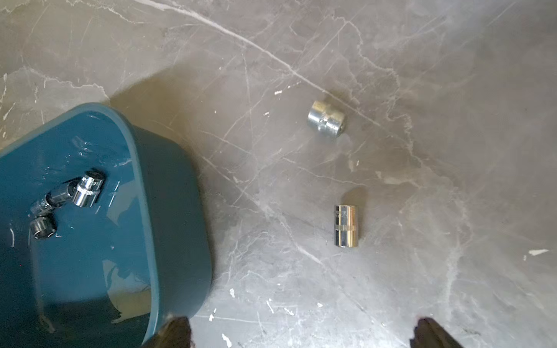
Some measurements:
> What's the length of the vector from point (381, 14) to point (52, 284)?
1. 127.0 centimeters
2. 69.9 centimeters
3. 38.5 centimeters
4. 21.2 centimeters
3
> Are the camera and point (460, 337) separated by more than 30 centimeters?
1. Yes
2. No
2
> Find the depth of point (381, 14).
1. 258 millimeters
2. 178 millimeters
2
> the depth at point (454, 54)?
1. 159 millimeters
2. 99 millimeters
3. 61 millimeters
1
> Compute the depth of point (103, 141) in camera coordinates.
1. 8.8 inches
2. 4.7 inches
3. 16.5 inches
1
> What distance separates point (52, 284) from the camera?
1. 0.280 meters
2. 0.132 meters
1
